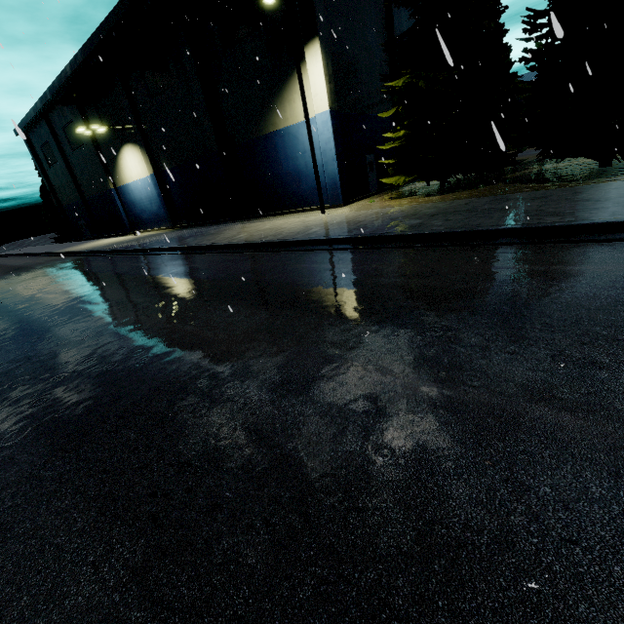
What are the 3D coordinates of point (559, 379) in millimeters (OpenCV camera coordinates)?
(2321, 636, 2930)

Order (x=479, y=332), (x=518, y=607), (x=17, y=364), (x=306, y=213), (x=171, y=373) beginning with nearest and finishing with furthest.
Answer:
(x=518, y=607) → (x=479, y=332) → (x=171, y=373) → (x=17, y=364) → (x=306, y=213)

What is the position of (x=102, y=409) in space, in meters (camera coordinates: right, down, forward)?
(-2.67, 1.24, 3.98)

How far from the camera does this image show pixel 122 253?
65.3 feet

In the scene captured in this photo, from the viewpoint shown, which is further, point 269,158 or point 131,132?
point 131,132

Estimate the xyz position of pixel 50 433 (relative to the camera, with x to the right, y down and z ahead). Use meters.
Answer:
(-3.12, 1.45, 3.72)

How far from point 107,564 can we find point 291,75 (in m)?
22.4

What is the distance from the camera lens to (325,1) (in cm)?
1694

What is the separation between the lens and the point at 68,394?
4.50 metres

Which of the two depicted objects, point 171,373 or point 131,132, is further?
point 131,132

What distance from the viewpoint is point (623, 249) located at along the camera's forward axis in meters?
5.41

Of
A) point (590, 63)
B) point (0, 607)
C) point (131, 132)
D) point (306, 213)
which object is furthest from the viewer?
point (131, 132)

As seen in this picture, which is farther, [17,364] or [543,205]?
[543,205]

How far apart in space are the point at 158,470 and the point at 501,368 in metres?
3.51

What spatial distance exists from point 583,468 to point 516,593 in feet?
3.37

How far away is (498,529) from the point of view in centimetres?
191

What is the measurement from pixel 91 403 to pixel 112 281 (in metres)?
9.43

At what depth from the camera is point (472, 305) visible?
4594mm

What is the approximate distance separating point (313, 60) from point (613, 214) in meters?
16.5

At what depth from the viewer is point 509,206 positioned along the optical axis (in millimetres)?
9203

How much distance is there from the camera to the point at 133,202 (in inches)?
1375

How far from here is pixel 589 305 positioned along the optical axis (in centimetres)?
399

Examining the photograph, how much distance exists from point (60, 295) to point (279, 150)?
1561 centimetres
